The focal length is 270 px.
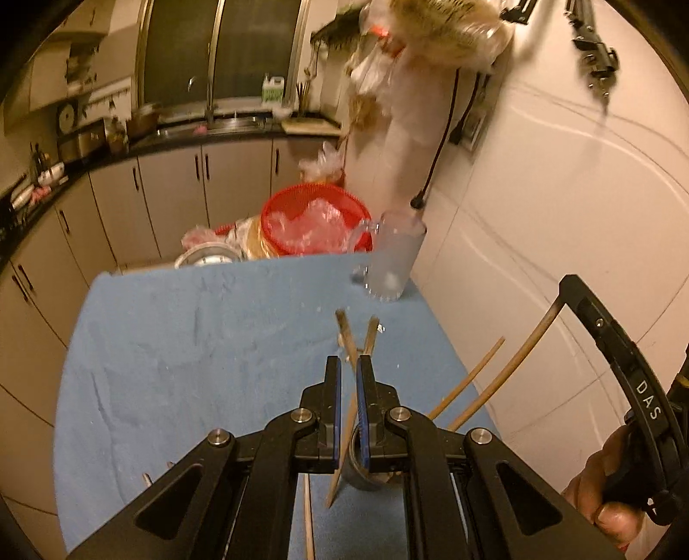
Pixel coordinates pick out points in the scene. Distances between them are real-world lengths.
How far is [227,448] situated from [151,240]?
1.70 metres

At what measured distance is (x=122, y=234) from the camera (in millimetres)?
1160

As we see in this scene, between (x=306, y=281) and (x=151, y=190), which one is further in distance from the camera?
(x=151, y=190)

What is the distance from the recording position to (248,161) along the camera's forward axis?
115.9cm

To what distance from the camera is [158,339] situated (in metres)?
0.34

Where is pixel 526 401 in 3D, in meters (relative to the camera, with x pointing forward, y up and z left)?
(0.381, -0.199, -0.343)

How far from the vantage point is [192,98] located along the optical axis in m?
1.20

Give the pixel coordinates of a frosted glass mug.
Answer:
[395, 258]

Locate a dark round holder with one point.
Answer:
(364, 471)

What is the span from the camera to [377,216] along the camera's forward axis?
924 millimetres

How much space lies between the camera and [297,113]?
1421 mm

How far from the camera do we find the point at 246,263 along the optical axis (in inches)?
19.75

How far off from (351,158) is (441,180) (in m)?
0.66

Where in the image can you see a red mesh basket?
(315, 224)

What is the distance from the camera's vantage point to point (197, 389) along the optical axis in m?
0.31

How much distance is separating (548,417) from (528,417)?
0.163 feet

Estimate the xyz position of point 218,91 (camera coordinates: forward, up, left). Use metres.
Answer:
(1.240, 1.387, 0.847)

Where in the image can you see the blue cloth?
(193, 345)

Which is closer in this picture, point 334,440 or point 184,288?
point 334,440

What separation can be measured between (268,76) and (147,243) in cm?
134.7
